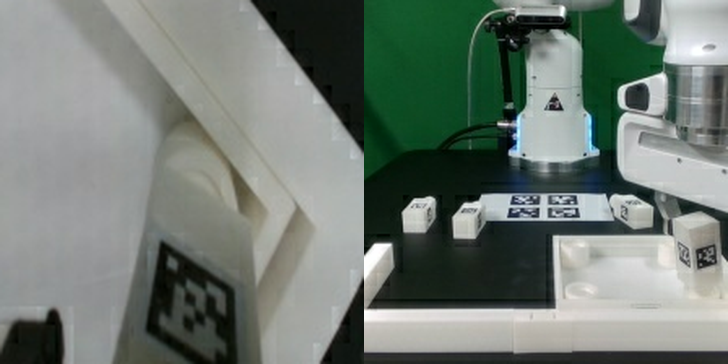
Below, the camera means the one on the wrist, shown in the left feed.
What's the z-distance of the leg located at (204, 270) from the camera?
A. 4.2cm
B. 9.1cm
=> B
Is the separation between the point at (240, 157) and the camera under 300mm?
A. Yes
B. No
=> A
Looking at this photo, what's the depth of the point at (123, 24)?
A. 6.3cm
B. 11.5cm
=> B
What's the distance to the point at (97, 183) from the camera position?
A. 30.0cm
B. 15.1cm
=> B
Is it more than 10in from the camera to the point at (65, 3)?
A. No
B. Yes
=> A
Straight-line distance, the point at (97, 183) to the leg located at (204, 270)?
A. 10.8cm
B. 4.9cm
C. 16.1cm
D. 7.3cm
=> D
